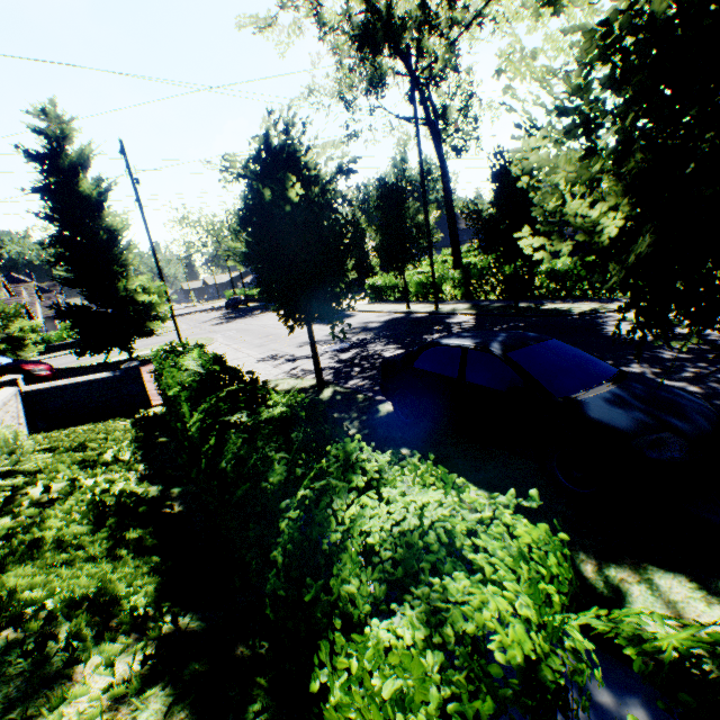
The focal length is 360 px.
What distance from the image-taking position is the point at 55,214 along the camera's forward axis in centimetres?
1725

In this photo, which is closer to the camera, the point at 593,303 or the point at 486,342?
the point at 486,342

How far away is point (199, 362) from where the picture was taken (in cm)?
749

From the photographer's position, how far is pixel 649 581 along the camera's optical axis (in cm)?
309

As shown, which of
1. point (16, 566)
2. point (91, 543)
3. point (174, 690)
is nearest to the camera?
point (174, 690)

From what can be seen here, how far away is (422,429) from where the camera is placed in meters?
6.44

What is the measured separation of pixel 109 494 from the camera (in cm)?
474

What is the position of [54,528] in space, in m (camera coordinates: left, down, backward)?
(3.32, 1.83, -3.91)

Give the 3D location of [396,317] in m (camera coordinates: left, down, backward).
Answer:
(-1.99, -2.29, -19.58)

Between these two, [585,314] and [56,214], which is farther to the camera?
[56,214]

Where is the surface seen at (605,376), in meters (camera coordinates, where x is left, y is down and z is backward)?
(-3.27, 0.22, -4.79)

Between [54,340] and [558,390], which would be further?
[54,340]

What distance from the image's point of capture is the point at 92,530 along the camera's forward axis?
3.95 meters

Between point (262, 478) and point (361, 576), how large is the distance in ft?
3.62

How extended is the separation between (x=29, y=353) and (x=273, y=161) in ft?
58.5

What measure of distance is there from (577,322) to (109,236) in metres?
21.2

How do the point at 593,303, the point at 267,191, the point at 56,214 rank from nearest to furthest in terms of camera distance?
the point at 267,191
the point at 593,303
the point at 56,214

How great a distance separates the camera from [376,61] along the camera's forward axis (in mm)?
24016

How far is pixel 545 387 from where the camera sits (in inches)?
174

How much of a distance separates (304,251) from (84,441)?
578 centimetres

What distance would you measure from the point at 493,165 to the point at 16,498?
16.4 m

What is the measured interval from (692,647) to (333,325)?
8.89 m

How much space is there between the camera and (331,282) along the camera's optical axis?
8141 mm
